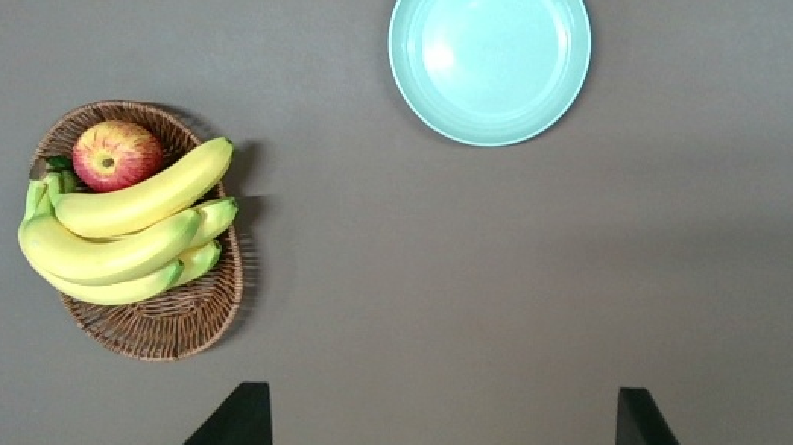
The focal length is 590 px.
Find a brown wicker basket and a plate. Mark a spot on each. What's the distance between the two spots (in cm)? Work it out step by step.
Brown wicker basket: at (175, 325), depth ≈ 64.9 cm
Plate: at (488, 26), depth ≈ 59.3 cm
Gap in the image plane ≈ 46.8 cm
Depth gap = 64.9 − 59.3 = 5.6 cm
Total distance = √(gap in the image plane² + depth gap²) = √(46.8² + 5.6²) = 47.1 cm
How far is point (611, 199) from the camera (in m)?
0.626
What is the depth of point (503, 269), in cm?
64.1
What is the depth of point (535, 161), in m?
0.620
